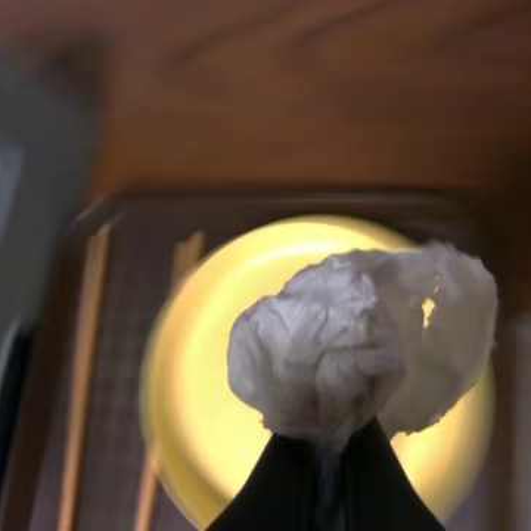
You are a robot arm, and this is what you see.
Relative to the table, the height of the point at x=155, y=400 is 0.7 inches.
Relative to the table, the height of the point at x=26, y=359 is 0.6 inches.
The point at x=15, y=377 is 0.8 inches above the table.
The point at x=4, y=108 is 3.0 inches above the table.
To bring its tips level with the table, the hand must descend 6.7 inches.
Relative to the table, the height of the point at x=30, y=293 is 1.0 inches.
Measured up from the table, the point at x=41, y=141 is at 1.9 inches.
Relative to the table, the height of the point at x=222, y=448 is 0.0 inches.
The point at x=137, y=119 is 0.0 inches above the table.
